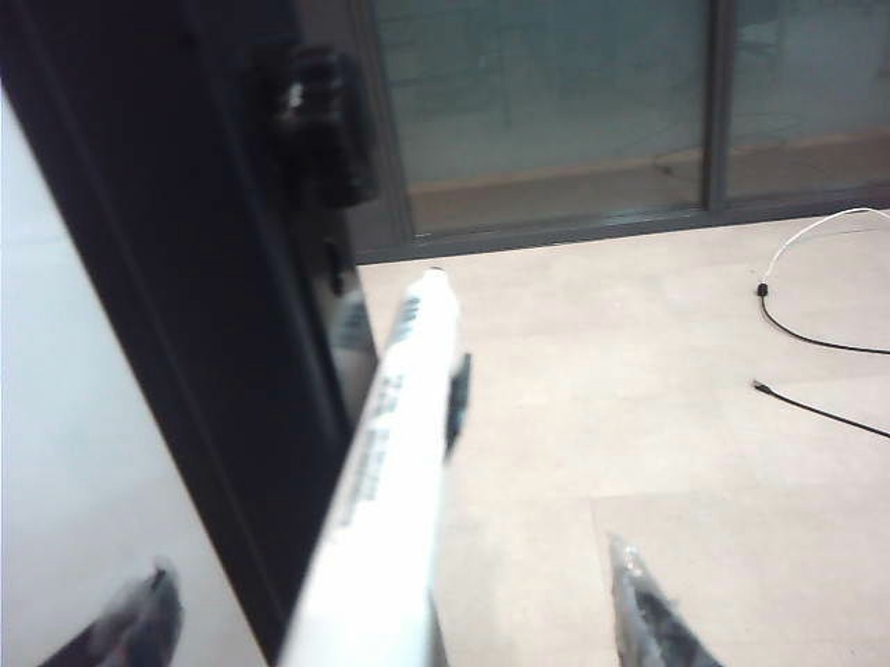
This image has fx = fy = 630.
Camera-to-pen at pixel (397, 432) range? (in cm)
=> 9.2 cm
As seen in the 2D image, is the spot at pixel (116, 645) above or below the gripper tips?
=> below
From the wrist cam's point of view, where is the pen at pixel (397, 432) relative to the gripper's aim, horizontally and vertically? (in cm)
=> right 0.1 cm, up 2.1 cm
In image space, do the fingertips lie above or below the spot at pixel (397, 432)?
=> below
